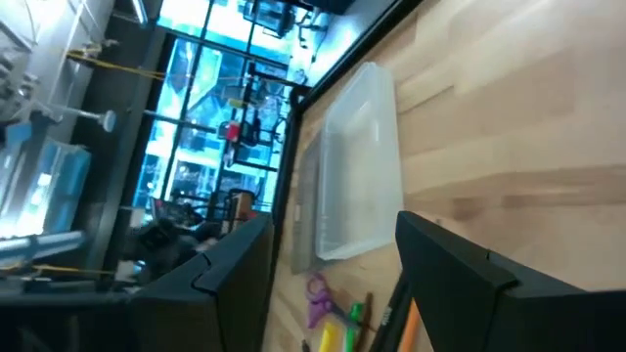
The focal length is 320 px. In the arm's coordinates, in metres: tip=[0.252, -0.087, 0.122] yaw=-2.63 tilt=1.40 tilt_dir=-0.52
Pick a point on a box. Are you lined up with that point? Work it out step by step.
Box: at (362, 167)
Spot straight below the gripper: (620, 274)
Offset right in the image ≈ -0.191 m
Offset up in the image ≈ 0.203 m
Image right, in the arm's axes = (cos(yaw), sin(yaw)) = (cos(-2.63), sin(-2.63)) = (-0.872, -0.490)
Image up, in the arm's axes = (-sin(yaw), cos(yaw)) = (0.490, -0.872)
Move = offset right × image right + offset up × image up = -0.191 × (-0.872, -0.490) + 0.203 × (0.490, -0.872) = (0.266, -0.083) m
Target = tip + move = (0.252, -0.087) + (0.266, -0.083) = (0.518, -0.170) m
Distance to move = √(0.266² + (-0.083)²) = 0.279 m
Lined up (within 0.02 m)? 0.279 ≥ 0.02, so no
